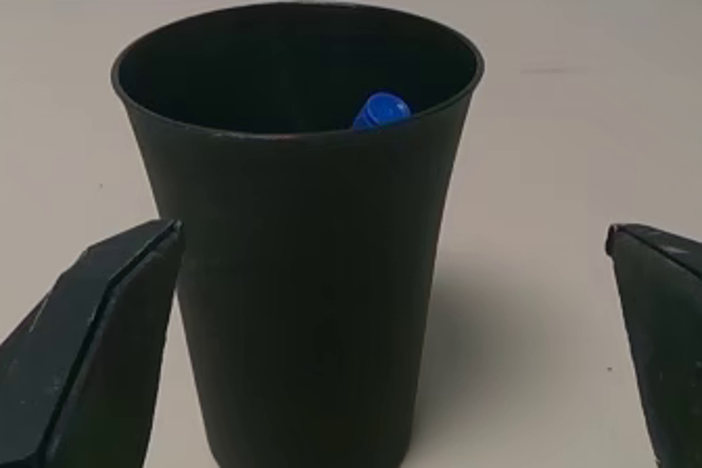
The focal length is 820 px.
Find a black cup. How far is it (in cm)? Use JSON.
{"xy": [308, 214], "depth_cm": 16.6}
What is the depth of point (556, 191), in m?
0.361
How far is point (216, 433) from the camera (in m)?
0.222
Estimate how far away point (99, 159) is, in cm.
39.2
